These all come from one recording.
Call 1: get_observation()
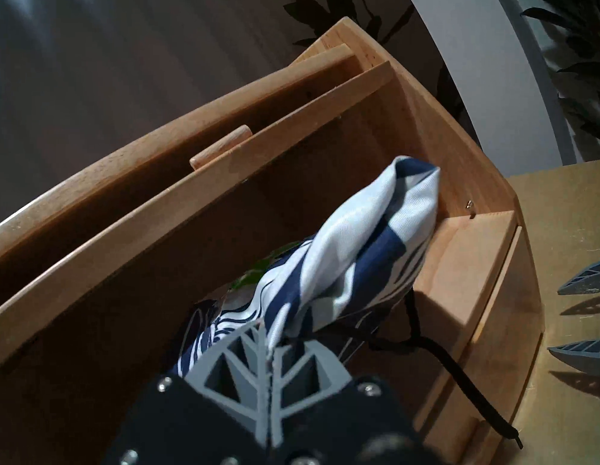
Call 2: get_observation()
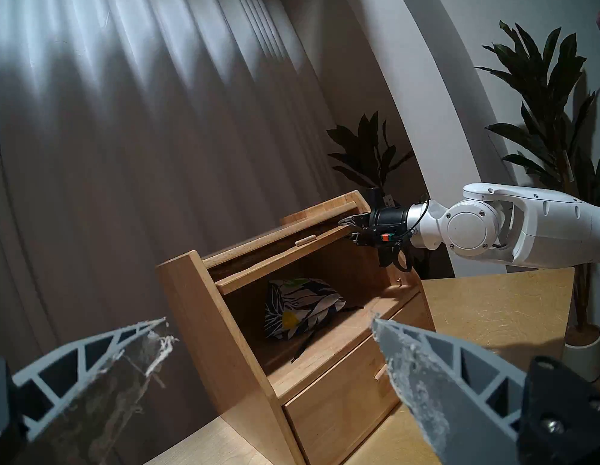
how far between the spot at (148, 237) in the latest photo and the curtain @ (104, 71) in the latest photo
81.3 centimeters
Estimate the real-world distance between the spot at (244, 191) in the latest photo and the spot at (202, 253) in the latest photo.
39.9 centimeters
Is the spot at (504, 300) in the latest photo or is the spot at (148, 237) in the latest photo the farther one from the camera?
The spot at (148, 237) in the latest photo
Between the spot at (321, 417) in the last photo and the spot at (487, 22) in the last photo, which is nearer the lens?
The spot at (321, 417) in the last photo
